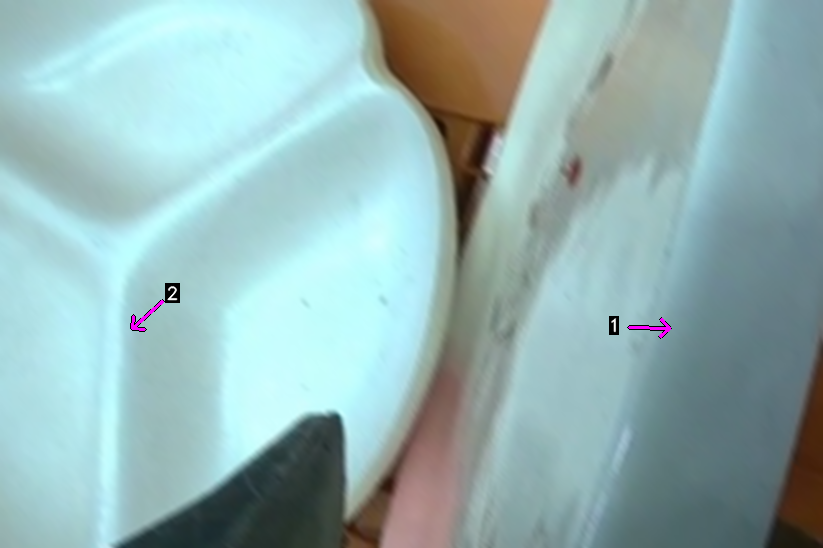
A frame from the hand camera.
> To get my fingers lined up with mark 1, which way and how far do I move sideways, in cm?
1.7 centimetres to the right
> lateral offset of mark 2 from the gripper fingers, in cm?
10.0 centimetres to the left
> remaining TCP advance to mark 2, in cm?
10.1 centimetres
